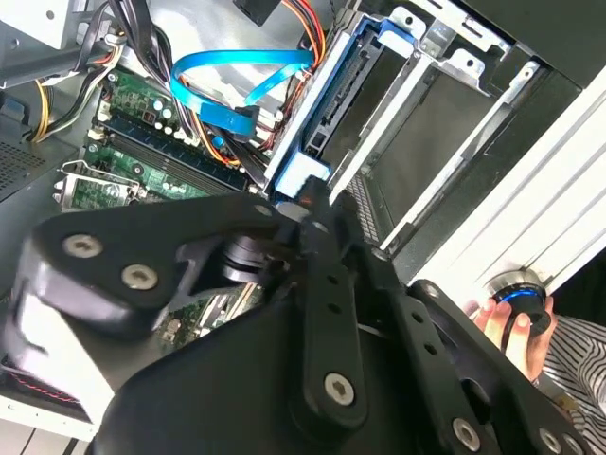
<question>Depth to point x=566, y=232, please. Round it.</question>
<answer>16 in.</answer>
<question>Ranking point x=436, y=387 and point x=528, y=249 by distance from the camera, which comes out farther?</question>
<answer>Point x=528, y=249.</answer>
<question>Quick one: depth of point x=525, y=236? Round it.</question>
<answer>16 in.</answer>
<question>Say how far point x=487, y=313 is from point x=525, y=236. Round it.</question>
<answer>4 in.</answer>
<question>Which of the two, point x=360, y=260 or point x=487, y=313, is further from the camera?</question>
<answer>Point x=487, y=313.</answer>
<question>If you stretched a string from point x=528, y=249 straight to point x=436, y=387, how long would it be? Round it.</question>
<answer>17 in.</answer>
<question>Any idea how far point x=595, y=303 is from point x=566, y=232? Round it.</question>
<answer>15 in.</answer>
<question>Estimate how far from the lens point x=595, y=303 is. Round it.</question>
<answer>27 in.</answer>
